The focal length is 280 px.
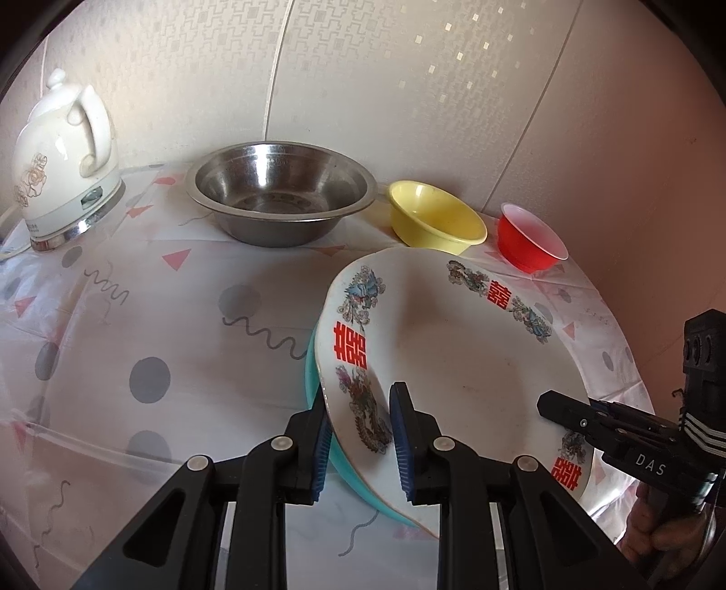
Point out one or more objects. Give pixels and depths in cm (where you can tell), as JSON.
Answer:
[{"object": "teal plate", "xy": [313, 381]}, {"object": "steel bowl", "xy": [281, 199], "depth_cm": 27.5}, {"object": "patterned tablecloth", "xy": [136, 317], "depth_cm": 14.9}, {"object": "kettle", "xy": [63, 159]}, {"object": "white plate", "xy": [453, 358], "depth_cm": 18.2}]

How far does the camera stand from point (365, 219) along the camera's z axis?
11.42 inches

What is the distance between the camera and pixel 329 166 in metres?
0.269

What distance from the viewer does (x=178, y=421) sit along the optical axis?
12.3 cm

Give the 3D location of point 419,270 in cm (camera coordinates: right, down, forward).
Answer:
(4.1, -3.3, 19.0)

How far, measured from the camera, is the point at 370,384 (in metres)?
0.124

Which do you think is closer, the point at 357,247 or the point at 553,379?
the point at 553,379

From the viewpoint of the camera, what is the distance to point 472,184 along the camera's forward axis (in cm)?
41.7

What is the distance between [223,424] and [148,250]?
0.555ft

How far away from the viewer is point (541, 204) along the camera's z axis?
0.463 m

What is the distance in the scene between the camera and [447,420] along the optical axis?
0.504 feet

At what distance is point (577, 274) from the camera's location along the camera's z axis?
1.286ft

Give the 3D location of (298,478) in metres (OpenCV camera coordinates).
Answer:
(-0.017, 0.044, 0.065)

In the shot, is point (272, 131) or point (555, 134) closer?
point (272, 131)

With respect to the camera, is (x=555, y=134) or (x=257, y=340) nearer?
(x=257, y=340)

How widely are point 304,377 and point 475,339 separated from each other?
12.4 cm

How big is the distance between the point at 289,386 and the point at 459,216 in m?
0.270

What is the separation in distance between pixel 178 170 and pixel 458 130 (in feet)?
1.323
